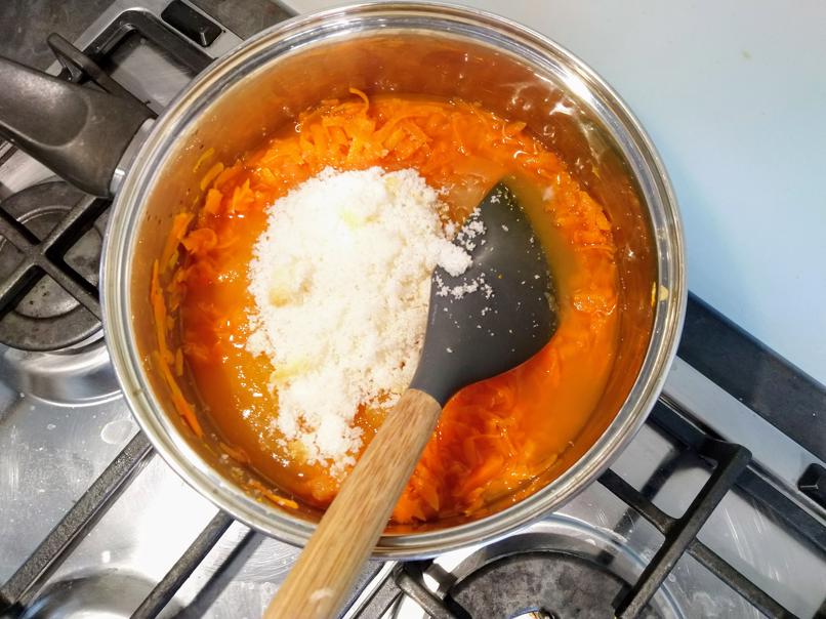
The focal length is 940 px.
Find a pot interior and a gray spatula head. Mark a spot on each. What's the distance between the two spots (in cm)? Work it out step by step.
Pot interior: pixel (384, 68), depth ≈ 36.9 cm
Gray spatula head: pixel (488, 301), depth ≈ 34.7 cm
Gap in the image plane ≈ 10.0 cm
Depth gap = 36.9 - 34.7 = 2.2 cm
Straight-line distance = √(gap in the image plane² + depth gap²) = √(10.0² + 2.2²) = 10.2 cm
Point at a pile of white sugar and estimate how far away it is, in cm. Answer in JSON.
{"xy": [345, 300], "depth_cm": 34.5}
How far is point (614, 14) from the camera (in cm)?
39.0
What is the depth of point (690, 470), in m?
0.37
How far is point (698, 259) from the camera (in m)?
0.39
